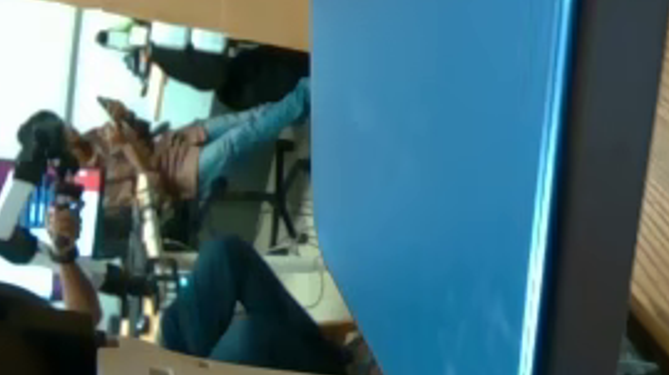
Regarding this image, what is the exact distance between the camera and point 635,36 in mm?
54

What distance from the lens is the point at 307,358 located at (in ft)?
6.942

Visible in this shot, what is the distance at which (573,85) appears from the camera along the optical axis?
2.18 inches

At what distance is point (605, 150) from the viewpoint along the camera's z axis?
5.7 centimetres

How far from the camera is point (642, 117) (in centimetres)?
5.6

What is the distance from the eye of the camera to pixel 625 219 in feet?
0.192

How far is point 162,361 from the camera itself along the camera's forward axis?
340mm

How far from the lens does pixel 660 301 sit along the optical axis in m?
0.510

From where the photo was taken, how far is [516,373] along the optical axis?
63 millimetres

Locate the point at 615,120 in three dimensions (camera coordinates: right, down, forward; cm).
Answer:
(2.0, -0.5, 5.6)
